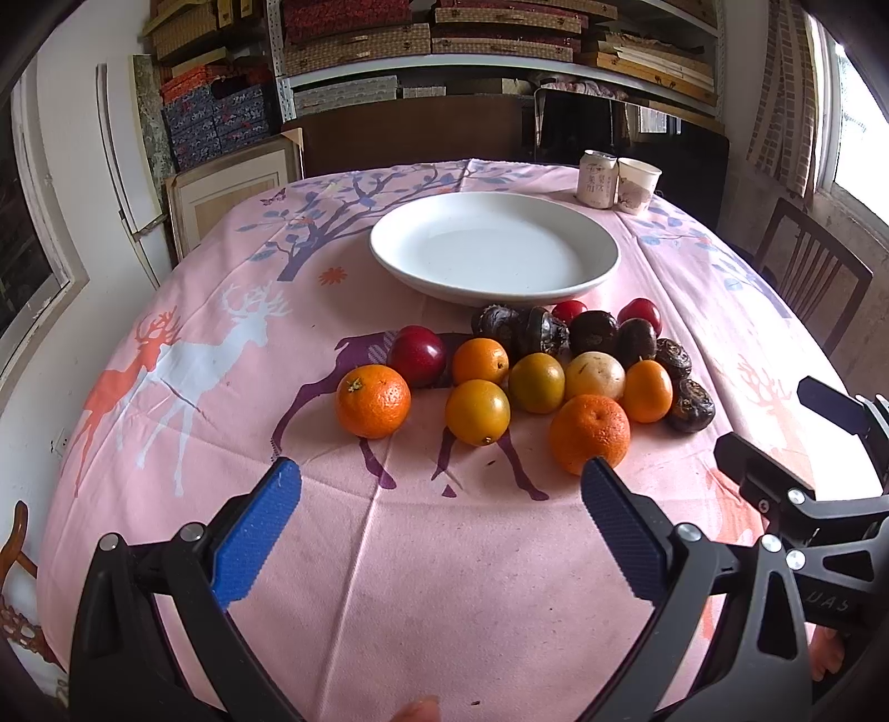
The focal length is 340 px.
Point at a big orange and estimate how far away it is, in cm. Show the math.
Position in the image: (371, 394)
Edges: (336, 399), (410, 404)
Size in the image = sqrt((410 - 336)**2 + (404 - 399)**2) = 74 px
Physical size ~ 4.3 cm
Depth = focal length * physical size / size in the image = 340 * 4.3 / 74 = 19.8 cm
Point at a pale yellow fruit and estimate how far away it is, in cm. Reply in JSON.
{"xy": [597, 374], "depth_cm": 19.4}
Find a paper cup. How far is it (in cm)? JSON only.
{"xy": [637, 184], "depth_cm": 40.8}
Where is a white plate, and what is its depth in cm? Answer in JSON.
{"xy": [470, 249], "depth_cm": 35.2}
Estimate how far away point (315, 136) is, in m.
1.002
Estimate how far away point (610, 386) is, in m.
0.191
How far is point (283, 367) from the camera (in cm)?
25.3
